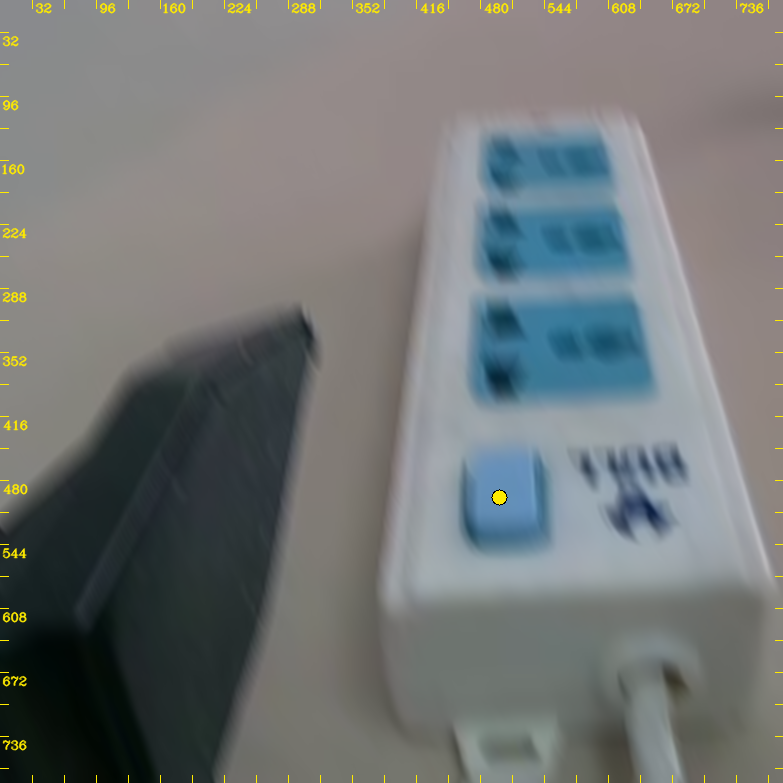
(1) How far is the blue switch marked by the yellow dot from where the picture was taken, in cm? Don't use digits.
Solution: Fifteen centimetres
